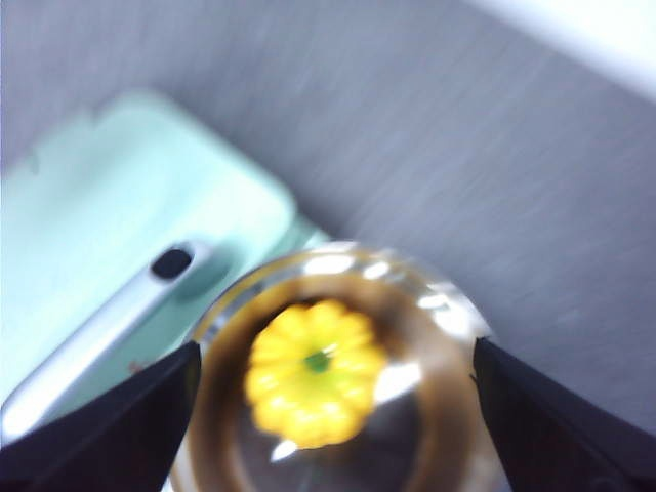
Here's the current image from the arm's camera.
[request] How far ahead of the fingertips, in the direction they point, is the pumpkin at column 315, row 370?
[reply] 10.5 cm.
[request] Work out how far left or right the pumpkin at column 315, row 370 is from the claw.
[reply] Left 1.2 cm.
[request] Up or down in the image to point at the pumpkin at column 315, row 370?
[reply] Down.
